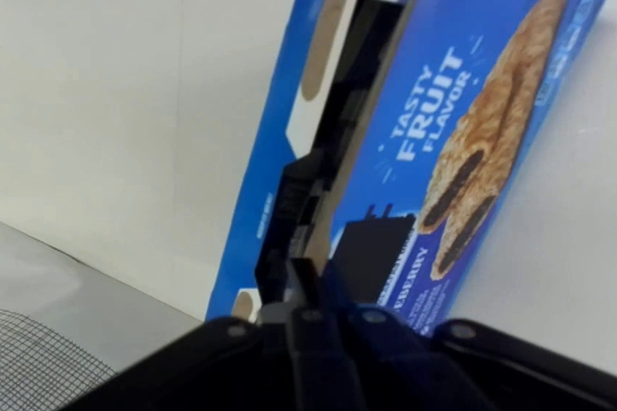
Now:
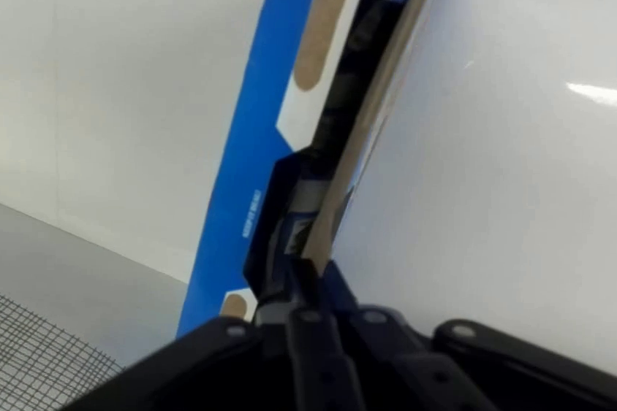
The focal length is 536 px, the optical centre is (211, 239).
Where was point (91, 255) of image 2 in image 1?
hidden
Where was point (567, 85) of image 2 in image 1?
out of view
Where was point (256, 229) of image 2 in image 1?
moved
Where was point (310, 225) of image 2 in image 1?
moved
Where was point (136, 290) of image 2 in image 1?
hidden
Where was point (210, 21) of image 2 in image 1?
hidden
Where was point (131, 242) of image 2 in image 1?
hidden
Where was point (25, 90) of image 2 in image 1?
[148, 179]
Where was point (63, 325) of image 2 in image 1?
hidden
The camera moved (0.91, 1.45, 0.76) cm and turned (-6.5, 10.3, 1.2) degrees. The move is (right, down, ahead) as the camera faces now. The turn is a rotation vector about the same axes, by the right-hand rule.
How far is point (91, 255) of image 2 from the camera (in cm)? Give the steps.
Same point in image 1: hidden, so can't triangulate
Depth by eye ~ 37.0 cm
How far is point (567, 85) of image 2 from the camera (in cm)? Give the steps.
Same point in image 1: out of view, so can't triangulate
Depth by eye ~ 26.1 cm
